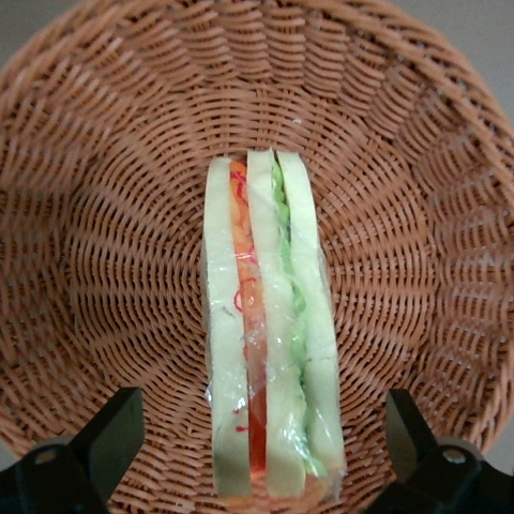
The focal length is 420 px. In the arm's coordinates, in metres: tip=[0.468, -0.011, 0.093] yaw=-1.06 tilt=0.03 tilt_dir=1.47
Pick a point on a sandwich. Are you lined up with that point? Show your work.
Sandwich: pixel (268, 343)
Where the gripper would land: (267, 395)
Error right in the picture: about 0.002 m
Error up in the picture: about 0.026 m
Picture right, in the arm's axes = (cos(yaw), sin(yaw)) = (cos(-1.06), sin(-1.06)) = (0.489, -0.872)
Picture up, in the arm's axes = (-sin(yaw), cos(yaw)) = (0.872, 0.489)
Move = error right * picture right + error up * picture up = 0.002 * (0.489, -0.872) + 0.026 * (0.872, 0.489) = (0.024, 0.011) m
New position = tip + move = (0.468, -0.011) + (0.024, 0.011) = (0.492, 0.000) m
Length of the move = sqrt(0.024^2 + 0.011^2) = 0.026 m
Lined up (within 0.02 m)? 0.026 >= 0.02, so no
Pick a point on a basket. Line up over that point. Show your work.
Basket: pixel (80, 215)
Where the gripper would land: (267, 395)
Error right in the picture: about -0.115 m
Error up in the picture: about 0.069 m
Picture right, in the arm's axes = (cos(yaw), sin(yaw)) = (cos(-1.06), sin(-1.06)) = (0.489, -0.872)
Picture up, in the arm's axes = (-sin(yaw), cos(yaw)) = (0.872, 0.489)
Move = error right * picture right + error up * picture up = -0.115 * (0.489, -0.872) + 0.069 * (0.872, 0.489) = (0.004, 0.134) m
New position = tip + move = (0.468, -0.011) + (0.004, 0.134) = (0.472, 0.123) m
Length of the move = sqrt(0.004^2 + 0.134^2) = 0.134 m
Lined up already (within 0.02 m)? 0.134 >= 0.02, so no
